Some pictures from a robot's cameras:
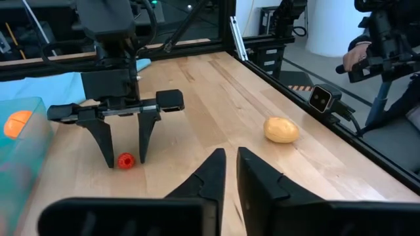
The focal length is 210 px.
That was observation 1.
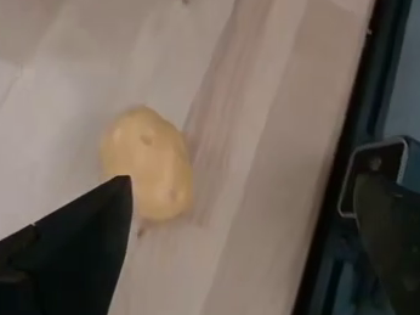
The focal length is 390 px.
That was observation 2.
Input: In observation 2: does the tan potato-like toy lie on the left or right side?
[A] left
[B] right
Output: A
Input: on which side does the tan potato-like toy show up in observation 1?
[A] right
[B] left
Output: A
